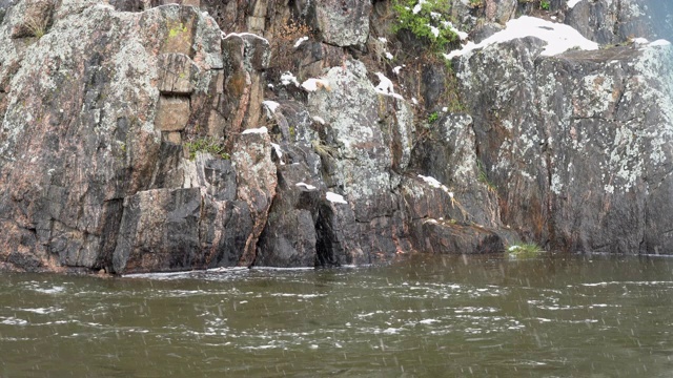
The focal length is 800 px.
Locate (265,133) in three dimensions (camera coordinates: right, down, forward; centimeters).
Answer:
(-160, -125, 1817)

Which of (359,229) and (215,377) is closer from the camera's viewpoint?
(215,377)

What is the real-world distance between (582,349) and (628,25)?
19.6 metres

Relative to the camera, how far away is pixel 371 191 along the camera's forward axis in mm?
20562

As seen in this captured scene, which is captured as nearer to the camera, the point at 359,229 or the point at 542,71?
the point at 359,229

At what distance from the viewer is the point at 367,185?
20531mm

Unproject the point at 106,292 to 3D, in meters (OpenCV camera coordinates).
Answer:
(-3.66, 1.65, 12.83)

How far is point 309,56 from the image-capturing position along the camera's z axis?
22156 millimetres

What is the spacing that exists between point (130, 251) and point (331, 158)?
6.32m

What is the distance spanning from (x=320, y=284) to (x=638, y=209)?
10.7 metres

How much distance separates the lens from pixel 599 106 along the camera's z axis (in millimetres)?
22297

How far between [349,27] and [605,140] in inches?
304

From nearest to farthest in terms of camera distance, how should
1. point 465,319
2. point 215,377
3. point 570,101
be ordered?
point 215,377, point 465,319, point 570,101

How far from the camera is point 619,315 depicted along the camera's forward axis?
11.2 metres

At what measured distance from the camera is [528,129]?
23.1 m

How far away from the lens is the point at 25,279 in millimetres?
14164

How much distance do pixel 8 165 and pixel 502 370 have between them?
1243cm

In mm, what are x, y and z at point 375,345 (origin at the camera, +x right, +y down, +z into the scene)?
(451, 1799, 9211)

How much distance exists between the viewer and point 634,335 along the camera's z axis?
977cm

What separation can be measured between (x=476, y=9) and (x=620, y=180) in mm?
7708

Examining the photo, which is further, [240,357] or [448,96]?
[448,96]

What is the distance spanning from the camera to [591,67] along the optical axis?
891 inches

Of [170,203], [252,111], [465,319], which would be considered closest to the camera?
[465,319]
